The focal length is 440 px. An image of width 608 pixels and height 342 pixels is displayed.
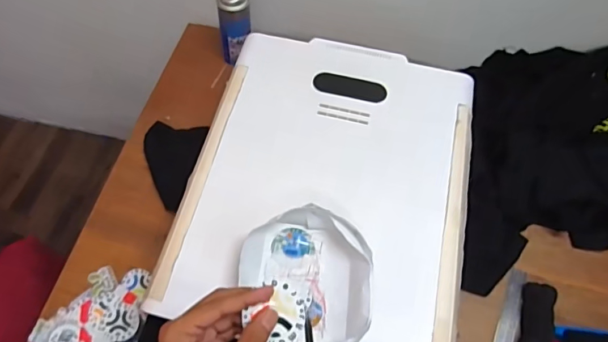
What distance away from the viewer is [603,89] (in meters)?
0.83

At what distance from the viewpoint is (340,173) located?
67.7cm

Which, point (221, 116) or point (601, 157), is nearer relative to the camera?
point (221, 116)

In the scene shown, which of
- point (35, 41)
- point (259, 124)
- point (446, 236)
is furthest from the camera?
point (35, 41)

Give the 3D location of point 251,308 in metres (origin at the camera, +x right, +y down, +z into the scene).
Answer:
(-0.047, 0.122, 0.393)

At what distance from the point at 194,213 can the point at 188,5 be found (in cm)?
157.4

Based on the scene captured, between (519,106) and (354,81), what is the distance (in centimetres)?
34.0

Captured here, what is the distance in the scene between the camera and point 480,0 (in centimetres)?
90.4

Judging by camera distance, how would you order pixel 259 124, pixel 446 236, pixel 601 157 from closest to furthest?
1. pixel 446 236
2. pixel 259 124
3. pixel 601 157

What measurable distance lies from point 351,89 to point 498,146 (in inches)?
11.72

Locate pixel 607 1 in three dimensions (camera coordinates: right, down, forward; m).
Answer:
(0.557, -0.313, 0.848)

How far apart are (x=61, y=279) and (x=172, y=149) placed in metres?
0.30

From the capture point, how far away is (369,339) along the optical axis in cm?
57.8

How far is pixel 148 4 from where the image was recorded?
1.84 meters

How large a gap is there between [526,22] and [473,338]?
60.7 cm

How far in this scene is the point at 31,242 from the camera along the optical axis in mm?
995

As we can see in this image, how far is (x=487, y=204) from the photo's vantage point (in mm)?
820

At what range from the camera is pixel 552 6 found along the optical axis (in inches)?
34.25

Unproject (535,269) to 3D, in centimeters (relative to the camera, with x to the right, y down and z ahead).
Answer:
(39.7, 16.9, 80.1)

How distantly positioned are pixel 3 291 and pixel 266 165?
716 mm

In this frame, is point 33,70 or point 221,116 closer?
point 221,116

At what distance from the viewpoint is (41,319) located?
0.69m
